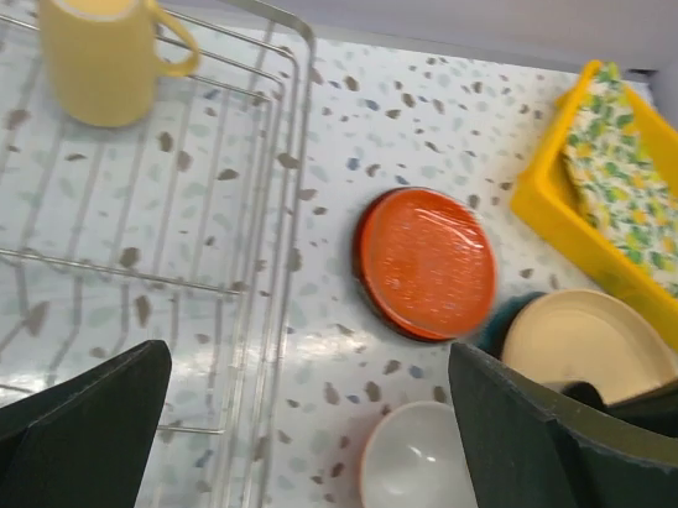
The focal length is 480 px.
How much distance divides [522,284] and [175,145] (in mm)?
391

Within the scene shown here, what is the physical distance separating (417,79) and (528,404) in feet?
1.77

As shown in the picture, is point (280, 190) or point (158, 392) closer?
point (158, 392)

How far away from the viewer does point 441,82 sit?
588mm

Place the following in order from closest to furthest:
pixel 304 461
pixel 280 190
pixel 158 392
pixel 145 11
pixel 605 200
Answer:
pixel 158 392, pixel 145 11, pixel 304 461, pixel 280 190, pixel 605 200

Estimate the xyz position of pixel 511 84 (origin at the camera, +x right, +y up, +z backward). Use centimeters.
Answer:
(22.5, 22.1, -63.6)

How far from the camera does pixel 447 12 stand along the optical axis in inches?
22.81

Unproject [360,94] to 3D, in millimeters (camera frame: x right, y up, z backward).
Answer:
(24, 174, -534)

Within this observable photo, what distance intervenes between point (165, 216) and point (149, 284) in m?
0.06

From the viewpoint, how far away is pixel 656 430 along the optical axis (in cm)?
28.2

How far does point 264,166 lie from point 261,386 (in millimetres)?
204

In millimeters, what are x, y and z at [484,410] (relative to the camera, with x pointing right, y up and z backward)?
(35, -38, -114)

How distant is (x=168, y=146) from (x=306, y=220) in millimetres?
140

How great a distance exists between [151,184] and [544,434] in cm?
39.7

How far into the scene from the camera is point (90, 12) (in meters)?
0.30

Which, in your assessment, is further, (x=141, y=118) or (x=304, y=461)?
(x=141, y=118)

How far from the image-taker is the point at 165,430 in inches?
14.17

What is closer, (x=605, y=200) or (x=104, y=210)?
(x=104, y=210)

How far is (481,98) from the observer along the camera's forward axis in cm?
60.6

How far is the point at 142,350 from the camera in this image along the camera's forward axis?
0.13m

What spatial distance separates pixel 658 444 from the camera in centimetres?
7.4

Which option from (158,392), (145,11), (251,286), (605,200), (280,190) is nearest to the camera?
(158,392)

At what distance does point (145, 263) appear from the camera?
0.39 m
